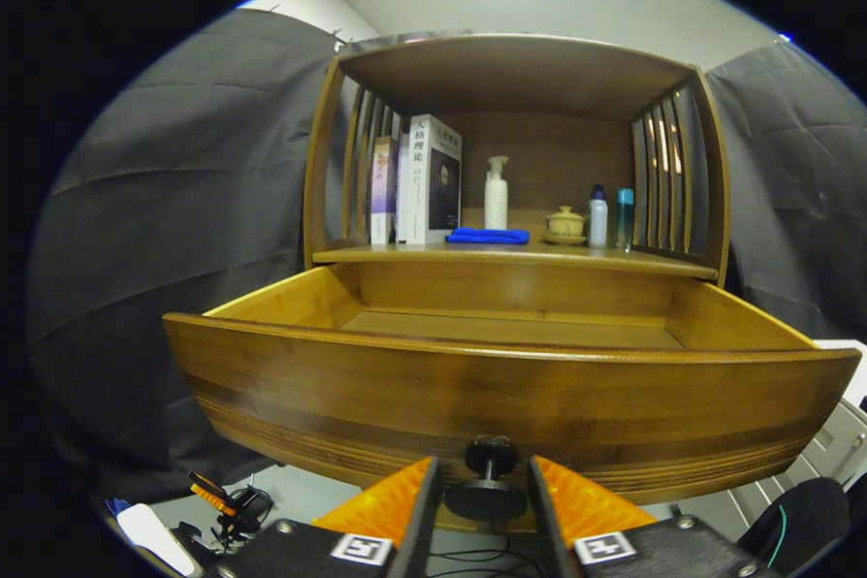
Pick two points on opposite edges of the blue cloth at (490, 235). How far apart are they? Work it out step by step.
True size ≈ 13.7 cm
Edge pixels: (451, 234), (529, 237)
Size in the image = √((529 - 451)² + (237 - 234)²) = 78 px
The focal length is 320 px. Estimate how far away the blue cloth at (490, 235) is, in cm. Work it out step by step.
Distance = focal length × true size / size in the image = 320 × 13.7 / 78 = 56.2 cm
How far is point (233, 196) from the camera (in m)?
0.657
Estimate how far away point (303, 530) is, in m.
0.064
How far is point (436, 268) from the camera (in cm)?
45.0
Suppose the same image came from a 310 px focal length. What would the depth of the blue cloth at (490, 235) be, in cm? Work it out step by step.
Distance = focal length × true size / size in the image = 310 × 13.7 / 78 = 54.4 cm
